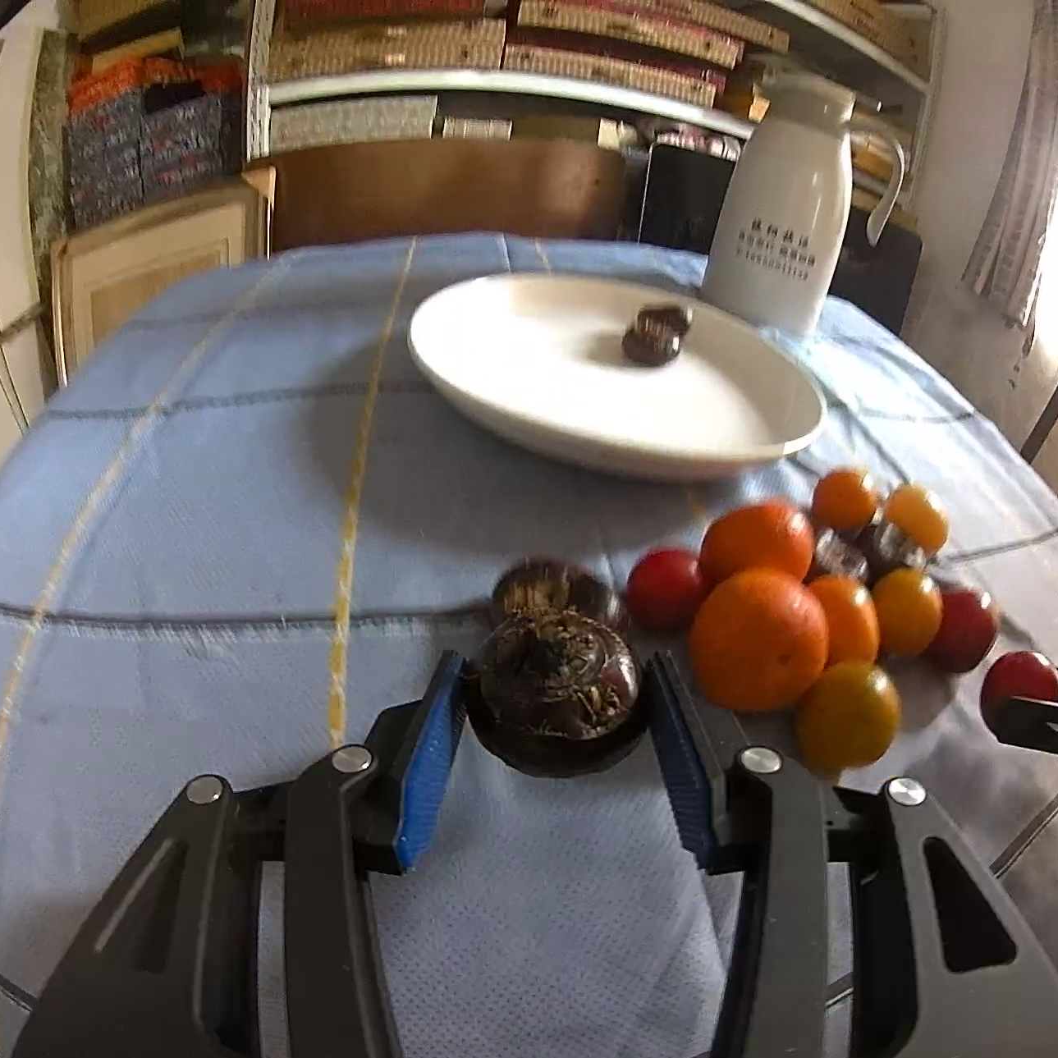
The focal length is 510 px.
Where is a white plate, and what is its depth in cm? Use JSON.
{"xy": [522, 354], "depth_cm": 31.4}
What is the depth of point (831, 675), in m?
0.142
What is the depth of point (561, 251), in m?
0.563
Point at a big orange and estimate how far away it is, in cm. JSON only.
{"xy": [759, 643], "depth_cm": 13.9}
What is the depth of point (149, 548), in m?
0.173
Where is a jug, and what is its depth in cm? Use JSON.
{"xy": [777, 239], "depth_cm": 39.8}
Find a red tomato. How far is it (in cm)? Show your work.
Pixel: (668, 587)
Endpoints: (666, 548), (666, 629)
Apparent size = 629 - 548 = 81 px
Real size ≈ 2.9 cm
Distance from the camera = focal length · real size / apparent size = 510 · 2.9 / 81 = 18.3 cm
